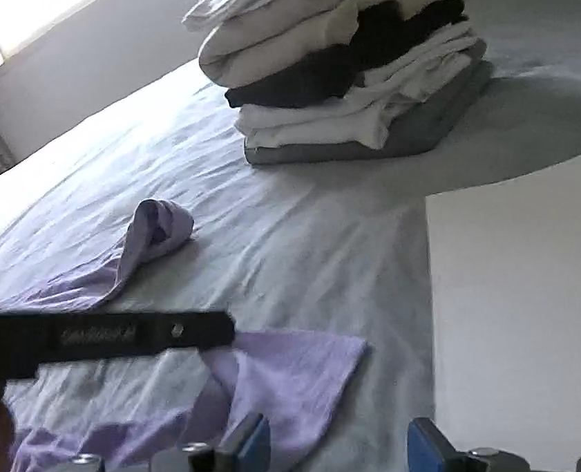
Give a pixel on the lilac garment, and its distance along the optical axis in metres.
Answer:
[291,376], 0.215 metres

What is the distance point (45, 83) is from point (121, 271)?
261.8cm

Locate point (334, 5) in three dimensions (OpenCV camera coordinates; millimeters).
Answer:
(26, -156, 320)

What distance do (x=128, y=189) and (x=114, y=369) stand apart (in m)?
0.378

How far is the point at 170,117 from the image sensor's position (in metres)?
0.888

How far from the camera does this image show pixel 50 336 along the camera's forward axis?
0.156m

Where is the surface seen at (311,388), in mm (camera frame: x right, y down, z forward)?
(8, 63, 205)

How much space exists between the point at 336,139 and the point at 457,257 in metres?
0.180

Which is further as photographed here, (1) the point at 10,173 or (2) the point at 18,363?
(1) the point at 10,173

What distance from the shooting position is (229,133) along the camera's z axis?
611 millimetres

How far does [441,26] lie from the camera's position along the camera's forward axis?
14.87 inches

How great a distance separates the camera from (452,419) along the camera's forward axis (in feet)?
0.529

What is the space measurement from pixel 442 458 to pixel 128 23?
275.3 centimetres

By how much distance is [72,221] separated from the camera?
2.088 ft

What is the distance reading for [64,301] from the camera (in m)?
0.404

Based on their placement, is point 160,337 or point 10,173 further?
point 10,173

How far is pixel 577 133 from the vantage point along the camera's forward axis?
282 millimetres

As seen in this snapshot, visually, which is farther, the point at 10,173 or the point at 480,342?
the point at 10,173
